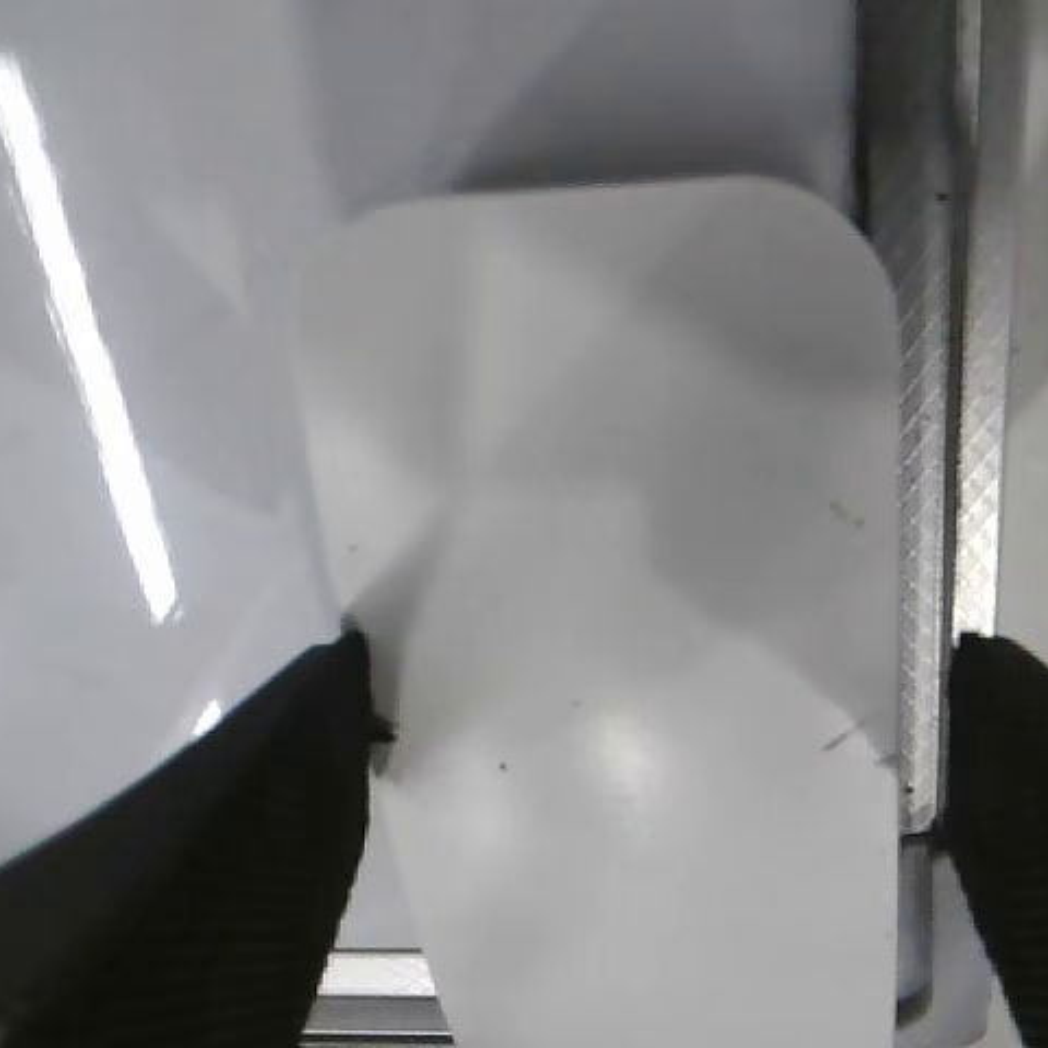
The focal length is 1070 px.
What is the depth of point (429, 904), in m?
0.141
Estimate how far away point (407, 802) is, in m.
0.134
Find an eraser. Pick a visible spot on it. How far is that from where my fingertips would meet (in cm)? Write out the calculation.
Where the fingertips would meet: at (650, 708), depth ≈ 12.1 cm
Eraser: at (612, 546), depth ≈ 12.2 cm
Ahead = object depth − fingertip depth = 12.2 − 12.1 = 0.1 cm
Right of the fingertips ≈ -0.4 cm
Down from the fingertips ≈ -1.8 cm
Straight-line distance = √(ahead² + right² + down²) = √(0.1² + (-0.4)² + (-1.8)²) = 1.8 cm
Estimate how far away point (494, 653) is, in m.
0.126
